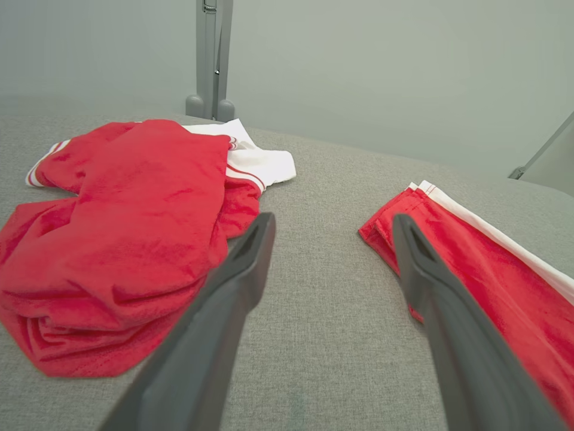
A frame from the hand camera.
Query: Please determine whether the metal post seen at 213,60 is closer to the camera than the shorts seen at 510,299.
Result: No.
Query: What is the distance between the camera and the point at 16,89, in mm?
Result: It's roughly 652 mm from the lens.
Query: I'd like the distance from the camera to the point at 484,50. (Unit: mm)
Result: Estimated at 589 mm.
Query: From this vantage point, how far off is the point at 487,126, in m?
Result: Looks like 0.730 m.
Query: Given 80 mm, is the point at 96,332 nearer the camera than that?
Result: No.
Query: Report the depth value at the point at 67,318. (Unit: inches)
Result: I'd say 6.6 in.
